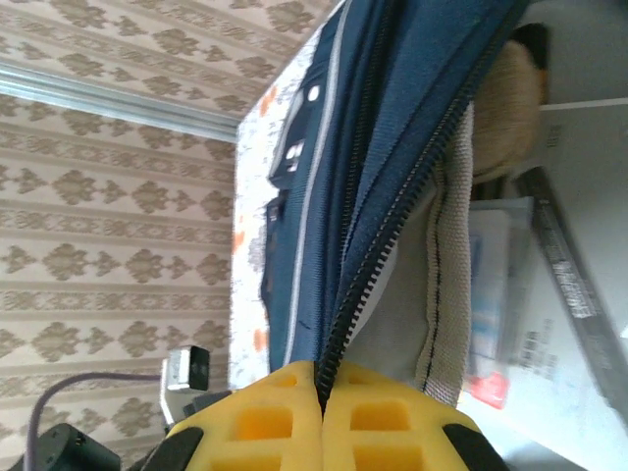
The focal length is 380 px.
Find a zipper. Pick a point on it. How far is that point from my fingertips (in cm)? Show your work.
Where the fingertips would meet: pixel (321, 381), depth: about 9.3 cm
Zipper: pixel (360, 288), depth: about 8.0 cm
Forward = object depth - fingertip depth = 8.0 - 9.3 = -1.3 cm
Right of the fingertips: about 0.8 cm
Down from the fingertips: about -2.4 cm
Straight-line distance = sqrt(forward^2 + right^2 + down^2) = sqrt((-1.3)^2 + 0.8^2 + (-2.4)^2) = 2.8 cm
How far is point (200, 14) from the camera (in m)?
0.557
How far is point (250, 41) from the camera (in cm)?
61.2
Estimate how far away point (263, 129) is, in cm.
68.0
